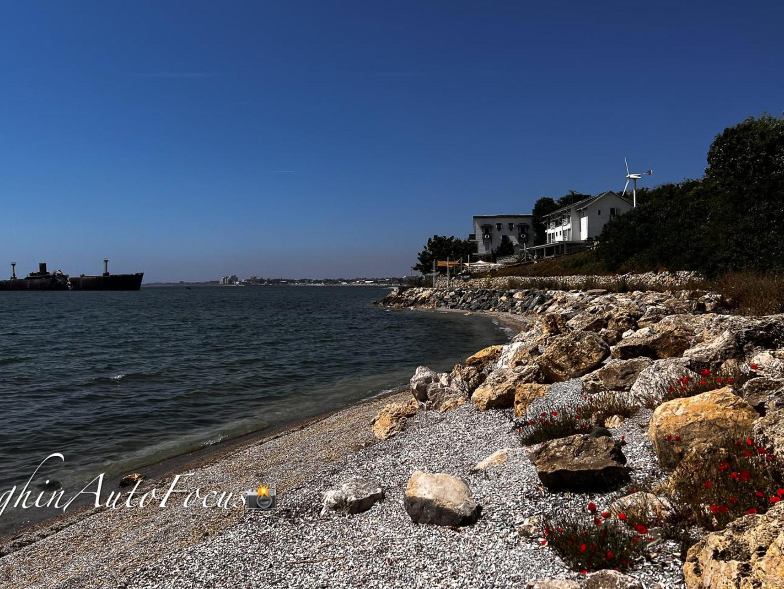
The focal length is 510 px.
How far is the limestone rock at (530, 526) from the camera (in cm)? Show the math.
Edge pixels: (517, 528), (541, 527)
Physical span ≈ 27.5 cm
Span in the image = sqrt((541 - 517)^2 + (528 - 527)^2) = 24 px
Distance = focal length * physical span / span in the image = 510 * 27.5 / 24 = 584.4 cm
